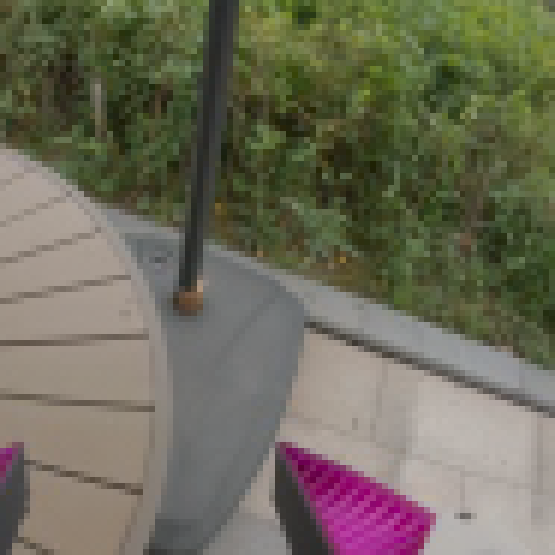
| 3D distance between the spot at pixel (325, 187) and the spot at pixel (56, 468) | 4.5 feet |
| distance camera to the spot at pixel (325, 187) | 5.2 feet |
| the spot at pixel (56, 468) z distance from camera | 1.1 feet |
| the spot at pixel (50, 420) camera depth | 1.1 feet |
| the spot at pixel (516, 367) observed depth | 5.4 feet |
